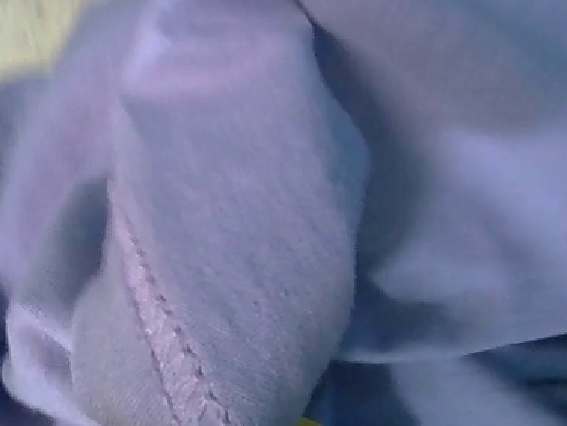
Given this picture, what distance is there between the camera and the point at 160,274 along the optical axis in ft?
0.258

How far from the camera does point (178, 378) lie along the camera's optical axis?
0.230ft

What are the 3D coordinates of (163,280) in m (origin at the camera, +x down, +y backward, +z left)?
(0.009, -0.078, 0.016)

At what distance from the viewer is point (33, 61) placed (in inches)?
9.11

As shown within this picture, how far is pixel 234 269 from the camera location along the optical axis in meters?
0.081

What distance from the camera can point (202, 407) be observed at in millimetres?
67

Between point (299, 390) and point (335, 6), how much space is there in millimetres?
76

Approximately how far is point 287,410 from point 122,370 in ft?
0.072

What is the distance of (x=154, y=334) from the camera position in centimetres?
7.4

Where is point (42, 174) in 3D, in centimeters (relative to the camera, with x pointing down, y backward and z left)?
(-1.0, -15.1, 6.4)

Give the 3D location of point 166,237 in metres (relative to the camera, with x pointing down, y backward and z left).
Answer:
(0.004, -0.083, 0.017)

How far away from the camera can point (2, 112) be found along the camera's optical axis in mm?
188

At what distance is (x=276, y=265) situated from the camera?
0.269 feet

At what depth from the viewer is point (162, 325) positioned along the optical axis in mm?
74
